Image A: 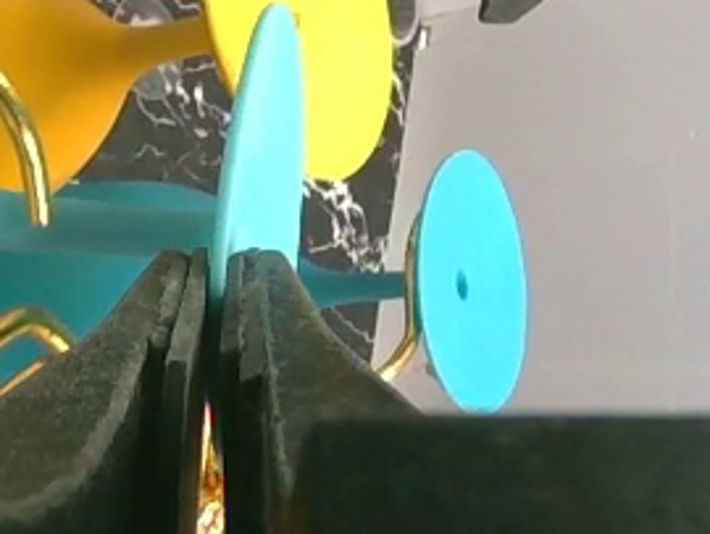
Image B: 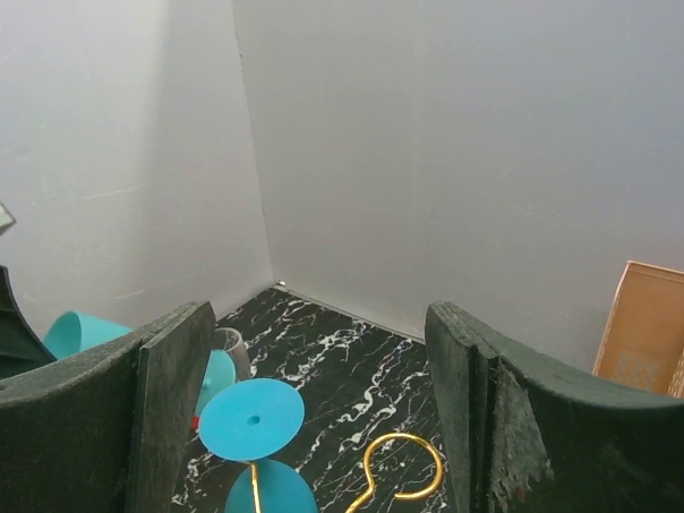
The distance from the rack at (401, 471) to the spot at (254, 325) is 17.5 inches.
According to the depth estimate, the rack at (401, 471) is 23.9 inches from the camera.
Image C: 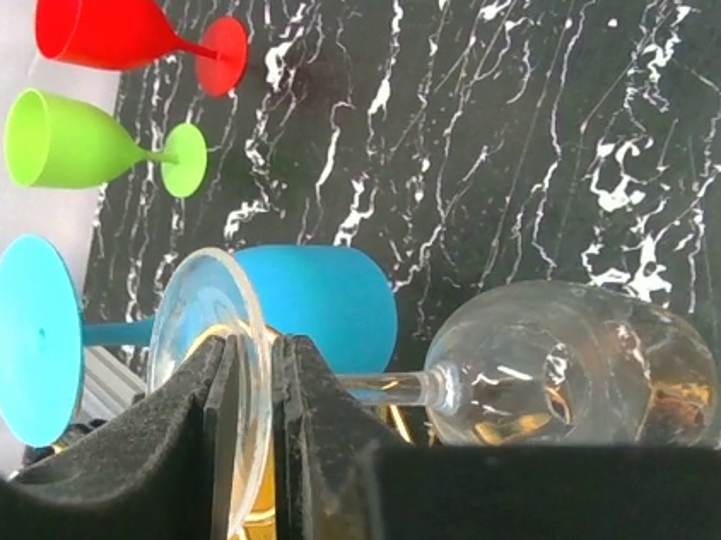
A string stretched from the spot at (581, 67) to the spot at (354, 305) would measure 8.6 inches.
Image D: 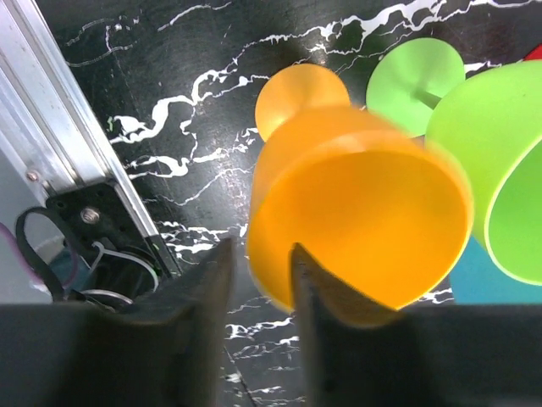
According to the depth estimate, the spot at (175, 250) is 12.9 inches from the camera.
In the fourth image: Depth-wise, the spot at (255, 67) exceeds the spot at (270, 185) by 5.4 inches.
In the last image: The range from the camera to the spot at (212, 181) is 11.4 inches.
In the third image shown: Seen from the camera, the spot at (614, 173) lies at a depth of 15.9 inches.
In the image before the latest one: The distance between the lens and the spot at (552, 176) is 16.8 inches.
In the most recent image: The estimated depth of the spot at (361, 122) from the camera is 4.3 inches.
